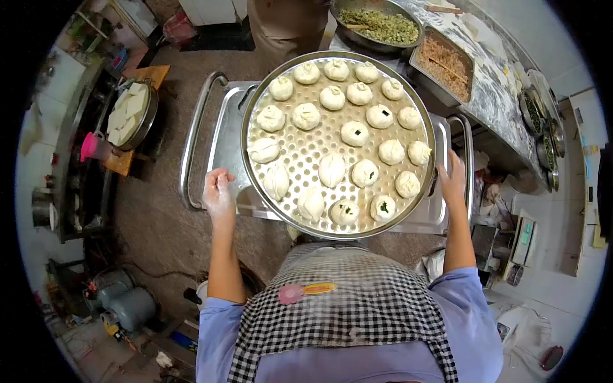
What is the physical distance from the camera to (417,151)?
435 millimetres

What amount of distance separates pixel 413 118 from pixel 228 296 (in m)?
0.588

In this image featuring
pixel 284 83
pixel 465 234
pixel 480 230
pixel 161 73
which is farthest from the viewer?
pixel 480 230

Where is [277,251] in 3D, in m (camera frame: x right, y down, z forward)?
(-0.243, 0.388, 1.257)

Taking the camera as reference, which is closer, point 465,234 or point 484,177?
point 465,234

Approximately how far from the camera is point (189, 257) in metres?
1.202

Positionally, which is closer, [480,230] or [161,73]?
[161,73]

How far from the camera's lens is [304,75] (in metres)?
0.428

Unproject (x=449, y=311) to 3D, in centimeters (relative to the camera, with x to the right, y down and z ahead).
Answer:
(17.2, 15.1, 17.0)

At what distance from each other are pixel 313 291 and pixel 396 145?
1.200ft

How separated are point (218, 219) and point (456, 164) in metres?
0.520

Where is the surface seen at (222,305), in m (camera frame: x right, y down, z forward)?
(-0.174, 0.215, 0.300)

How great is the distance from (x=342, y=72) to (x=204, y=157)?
0.471 meters

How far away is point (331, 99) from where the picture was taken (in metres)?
0.425

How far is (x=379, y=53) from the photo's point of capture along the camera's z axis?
1.706ft

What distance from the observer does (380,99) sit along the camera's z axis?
482 mm

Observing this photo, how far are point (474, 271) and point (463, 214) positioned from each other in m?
0.128

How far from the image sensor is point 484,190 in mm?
1322

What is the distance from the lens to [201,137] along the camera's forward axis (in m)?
0.539

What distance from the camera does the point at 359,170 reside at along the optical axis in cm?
42.8

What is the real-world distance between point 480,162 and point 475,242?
29.20 inches

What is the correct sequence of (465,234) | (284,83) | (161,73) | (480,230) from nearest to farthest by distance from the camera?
(465,234), (284,83), (161,73), (480,230)

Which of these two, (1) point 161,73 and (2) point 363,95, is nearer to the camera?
(2) point 363,95
